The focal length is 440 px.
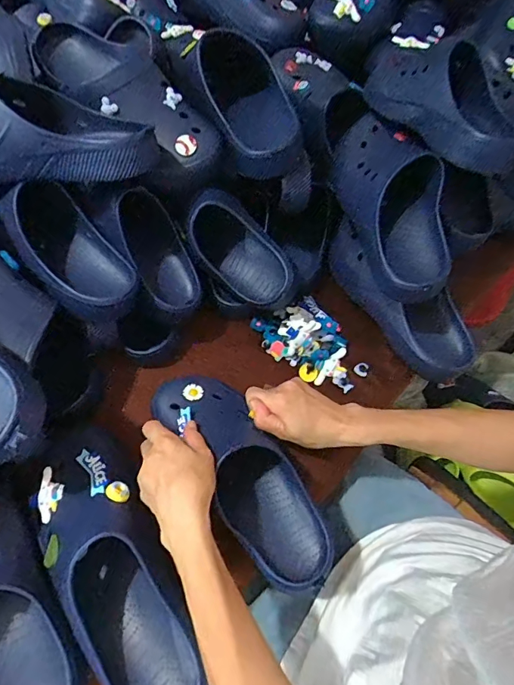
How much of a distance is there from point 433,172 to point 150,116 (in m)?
0.356

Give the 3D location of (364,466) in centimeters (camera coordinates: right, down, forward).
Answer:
(16.3, 18.8, 66.2)

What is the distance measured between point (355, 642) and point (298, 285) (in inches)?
19.29

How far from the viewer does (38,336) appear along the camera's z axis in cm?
45.6

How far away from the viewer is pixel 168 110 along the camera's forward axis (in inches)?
21.51

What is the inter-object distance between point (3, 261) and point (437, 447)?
509mm

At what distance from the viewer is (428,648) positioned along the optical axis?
37.1cm

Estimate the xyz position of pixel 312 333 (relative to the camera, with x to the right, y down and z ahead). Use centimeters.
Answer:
(7.9, -1.3, 62.0)

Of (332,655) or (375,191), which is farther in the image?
(375,191)

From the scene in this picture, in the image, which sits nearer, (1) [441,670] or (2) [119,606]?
(1) [441,670]

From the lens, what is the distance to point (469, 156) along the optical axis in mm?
502

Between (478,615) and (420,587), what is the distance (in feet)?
0.501

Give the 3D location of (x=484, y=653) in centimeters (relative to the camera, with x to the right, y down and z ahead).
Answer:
(15.4, 21.0, 29.5)

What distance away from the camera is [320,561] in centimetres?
45.2

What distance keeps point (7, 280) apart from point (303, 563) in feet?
1.408

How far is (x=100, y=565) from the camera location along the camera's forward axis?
1.565 ft

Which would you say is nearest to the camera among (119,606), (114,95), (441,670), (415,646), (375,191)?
(441,670)

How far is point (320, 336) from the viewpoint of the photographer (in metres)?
0.636

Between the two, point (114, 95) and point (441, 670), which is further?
point (114, 95)

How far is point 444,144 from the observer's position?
514mm

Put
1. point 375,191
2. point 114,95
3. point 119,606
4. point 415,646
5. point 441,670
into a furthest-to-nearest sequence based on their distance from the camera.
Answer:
point 375,191 > point 114,95 > point 119,606 > point 415,646 > point 441,670

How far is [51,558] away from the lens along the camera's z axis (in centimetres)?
42.8

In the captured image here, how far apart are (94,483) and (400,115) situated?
57.6 centimetres
